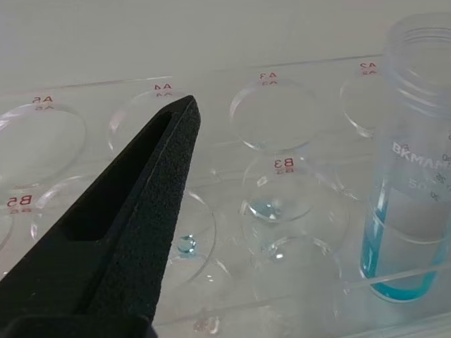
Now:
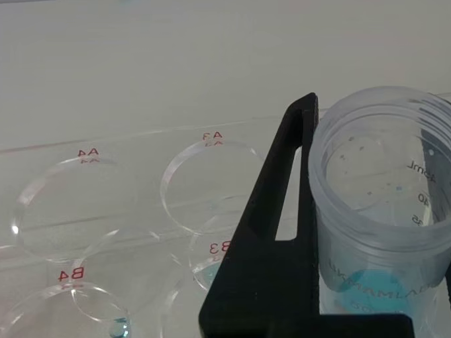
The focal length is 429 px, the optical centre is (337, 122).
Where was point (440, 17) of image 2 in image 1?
out of view
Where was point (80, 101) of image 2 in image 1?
[150, 48]
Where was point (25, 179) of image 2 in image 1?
[112, 108]
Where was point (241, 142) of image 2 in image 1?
[291, 85]
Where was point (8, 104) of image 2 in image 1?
[89, 49]
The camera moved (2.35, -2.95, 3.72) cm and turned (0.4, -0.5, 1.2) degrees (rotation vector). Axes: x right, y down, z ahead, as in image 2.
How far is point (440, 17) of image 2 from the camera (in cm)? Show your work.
Match in image 1: out of view, so can't triangulate
Estimated depth: about 29.3 cm
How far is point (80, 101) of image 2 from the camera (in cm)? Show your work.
Match in image 1: (150, 48)
Lens distortion: small
With the camera's turn undone = (150, 48) rotated by (-0.4, 0.5, -1.2) degrees = (153, 55)
Parallax in x = 153 - 80 = 73 px
Pixels from centre = 153 - 337 = -184 px
Depth = (focal length * move right - pixels from centre * move ahead) / parallax = (429 * 2.35 - (-184) * 3.72) / 73 = (1008.15 - (-684.48)) / 73 = 1692.63 / 73 = 23.2 cm
